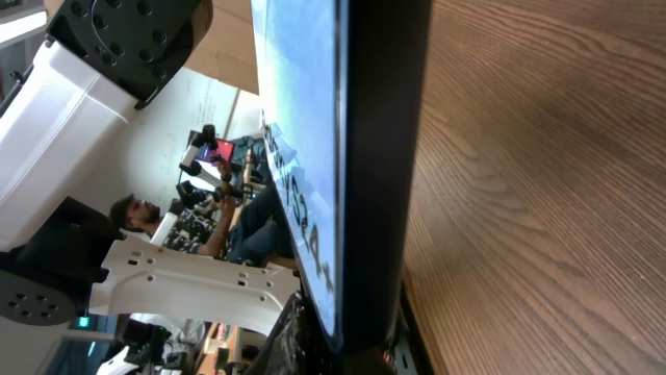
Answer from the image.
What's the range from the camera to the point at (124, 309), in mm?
I'd estimate 326 millimetres.
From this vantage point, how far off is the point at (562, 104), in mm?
331 millimetres.
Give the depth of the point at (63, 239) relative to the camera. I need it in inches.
11.7 inches or so.
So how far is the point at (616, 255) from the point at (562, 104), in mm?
They're about 155 millimetres apart.
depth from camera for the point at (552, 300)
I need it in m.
That's 0.289 metres.
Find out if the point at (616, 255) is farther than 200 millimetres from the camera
yes
